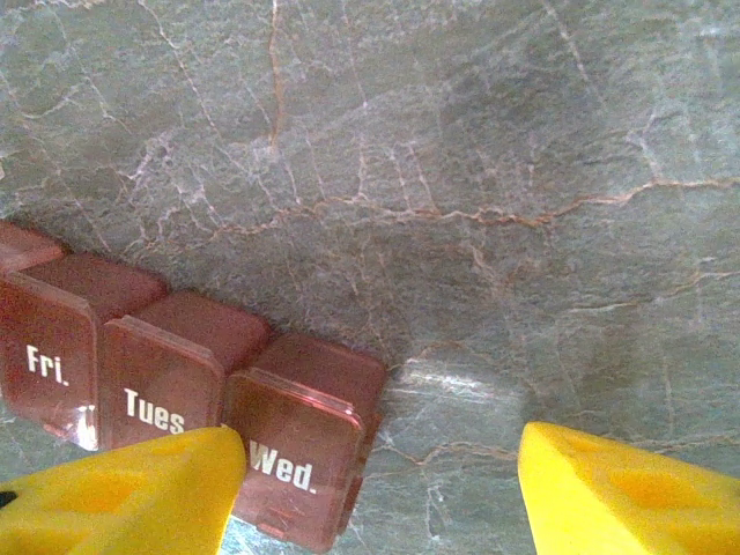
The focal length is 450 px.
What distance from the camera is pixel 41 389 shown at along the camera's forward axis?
0.101m

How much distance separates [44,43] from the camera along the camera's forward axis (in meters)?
0.098

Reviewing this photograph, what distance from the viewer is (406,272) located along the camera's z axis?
93mm

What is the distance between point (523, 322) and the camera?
8.9cm

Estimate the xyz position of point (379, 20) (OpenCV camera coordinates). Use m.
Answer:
(0.001, -0.044, 0.079)

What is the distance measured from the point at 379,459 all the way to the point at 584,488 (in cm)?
5.5

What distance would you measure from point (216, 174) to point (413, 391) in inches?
2.53

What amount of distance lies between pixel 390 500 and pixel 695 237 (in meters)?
0.090

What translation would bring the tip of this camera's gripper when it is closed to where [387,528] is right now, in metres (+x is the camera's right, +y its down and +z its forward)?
(0.003, 0.032, 0.024)

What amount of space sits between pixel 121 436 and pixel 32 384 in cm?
2.5

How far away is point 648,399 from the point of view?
8.8cm

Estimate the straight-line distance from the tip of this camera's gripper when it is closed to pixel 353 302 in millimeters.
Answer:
30

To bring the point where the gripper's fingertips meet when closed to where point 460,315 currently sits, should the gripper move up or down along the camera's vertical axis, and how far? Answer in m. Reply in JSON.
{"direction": "up", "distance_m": 0.027}

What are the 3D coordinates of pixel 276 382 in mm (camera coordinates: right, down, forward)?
(-19, 21, 85)

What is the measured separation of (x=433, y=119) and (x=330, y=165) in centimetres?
2.2

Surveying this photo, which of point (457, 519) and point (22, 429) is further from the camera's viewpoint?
point (22, 429)

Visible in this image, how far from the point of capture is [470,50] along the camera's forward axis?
7.6cm

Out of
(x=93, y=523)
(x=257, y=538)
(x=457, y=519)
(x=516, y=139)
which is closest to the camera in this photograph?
(x=93, y=523)

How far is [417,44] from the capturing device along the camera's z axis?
7.8 cm

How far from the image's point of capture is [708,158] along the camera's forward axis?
0.072 metres

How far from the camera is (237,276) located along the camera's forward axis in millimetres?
104

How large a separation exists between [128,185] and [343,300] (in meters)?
0.057

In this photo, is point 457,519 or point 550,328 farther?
point 457,519

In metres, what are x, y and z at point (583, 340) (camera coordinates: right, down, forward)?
(0.040, 0.013, 0.087)

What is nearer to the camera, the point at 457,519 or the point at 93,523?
the point at 93,523

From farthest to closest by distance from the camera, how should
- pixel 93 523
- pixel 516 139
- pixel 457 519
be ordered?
pixel 457 519
pixel 516 139
pixel 93 523

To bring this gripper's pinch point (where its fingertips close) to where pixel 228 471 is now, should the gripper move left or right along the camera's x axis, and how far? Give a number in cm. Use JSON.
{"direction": "left", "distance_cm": 3.0}
